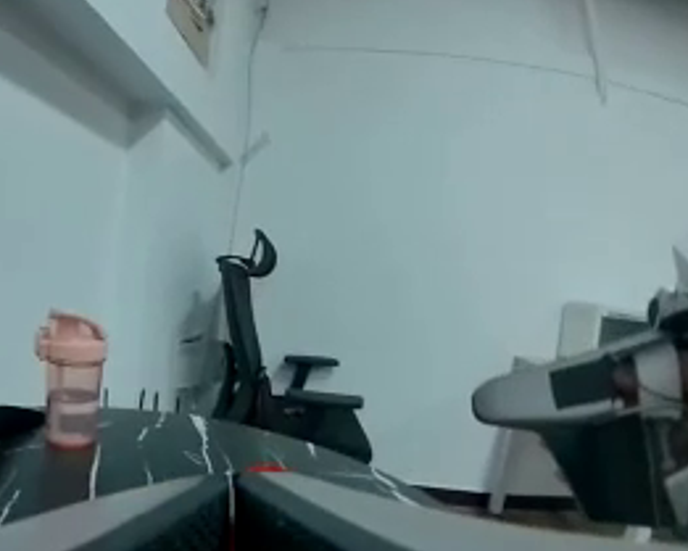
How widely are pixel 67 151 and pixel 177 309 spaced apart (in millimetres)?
721

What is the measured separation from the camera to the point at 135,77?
0.883 meters

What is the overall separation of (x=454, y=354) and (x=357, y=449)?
0.702 m

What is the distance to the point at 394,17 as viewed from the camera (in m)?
1.828

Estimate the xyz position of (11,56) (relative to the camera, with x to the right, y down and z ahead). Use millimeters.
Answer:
(-619, -448, 536)

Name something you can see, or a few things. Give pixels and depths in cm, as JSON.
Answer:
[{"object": "pink bottle", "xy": [69, 378], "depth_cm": 40.9}]

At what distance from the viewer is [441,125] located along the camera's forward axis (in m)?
1.825

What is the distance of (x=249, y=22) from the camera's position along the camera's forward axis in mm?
1687

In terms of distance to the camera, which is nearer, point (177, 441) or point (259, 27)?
point (177, 441)

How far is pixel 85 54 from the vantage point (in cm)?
73.8

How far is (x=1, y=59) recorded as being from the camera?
0.511 meters

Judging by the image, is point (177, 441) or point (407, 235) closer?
point (177, 441)

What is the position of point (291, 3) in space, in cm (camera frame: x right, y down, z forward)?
(-19.6, -139.1, 181.0)

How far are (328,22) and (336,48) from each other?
6.29 inches

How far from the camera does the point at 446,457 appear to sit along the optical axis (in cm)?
181.4

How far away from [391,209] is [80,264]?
1.313 metres

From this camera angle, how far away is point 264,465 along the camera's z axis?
1.687 ft
